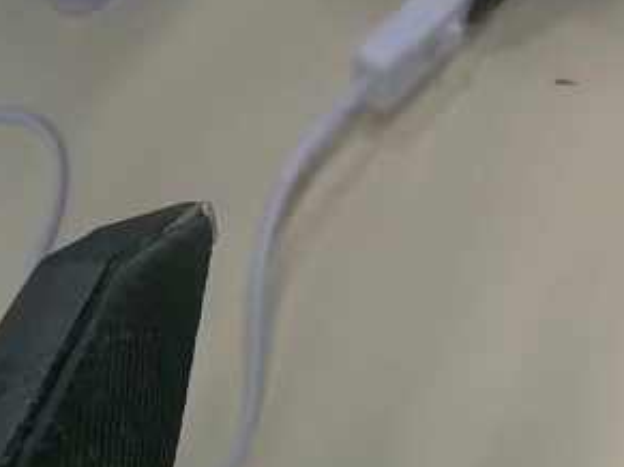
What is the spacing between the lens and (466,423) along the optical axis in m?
0.227

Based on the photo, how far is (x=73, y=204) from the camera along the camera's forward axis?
0.938 ft

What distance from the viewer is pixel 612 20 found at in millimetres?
279

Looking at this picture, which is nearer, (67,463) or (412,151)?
(67,463)

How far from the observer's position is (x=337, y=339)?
24.5 cm

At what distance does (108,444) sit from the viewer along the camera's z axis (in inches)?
2.94

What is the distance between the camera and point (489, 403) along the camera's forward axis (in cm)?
22.8

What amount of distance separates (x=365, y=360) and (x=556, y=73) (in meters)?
0.116

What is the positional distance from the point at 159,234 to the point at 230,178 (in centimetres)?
19.0

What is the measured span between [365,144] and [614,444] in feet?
0.388

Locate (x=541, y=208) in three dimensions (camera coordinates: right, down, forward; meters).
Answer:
(0.070, -0.007, 0.253)

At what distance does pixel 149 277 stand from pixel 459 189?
0.188 m

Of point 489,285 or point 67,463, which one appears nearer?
point 67,463

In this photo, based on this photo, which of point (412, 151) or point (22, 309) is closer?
point (22, 309)

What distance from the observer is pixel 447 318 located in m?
0.242

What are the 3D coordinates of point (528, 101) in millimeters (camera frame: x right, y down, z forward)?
(71, -43, 271)

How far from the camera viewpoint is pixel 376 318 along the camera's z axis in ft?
0.807

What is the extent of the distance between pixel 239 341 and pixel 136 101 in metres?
0.100

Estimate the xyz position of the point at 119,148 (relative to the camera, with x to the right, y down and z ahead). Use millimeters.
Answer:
(-63, -29, 292)

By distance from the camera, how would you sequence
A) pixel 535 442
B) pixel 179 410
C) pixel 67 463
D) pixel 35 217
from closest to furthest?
1. pixel 67 463
2. pixel 179 410
3. pixel 535 442
4. pixel 35 217

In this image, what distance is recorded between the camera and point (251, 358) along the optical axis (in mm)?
246

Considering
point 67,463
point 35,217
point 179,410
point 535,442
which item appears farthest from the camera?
point 35,217

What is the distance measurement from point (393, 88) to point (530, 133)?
4.7cm
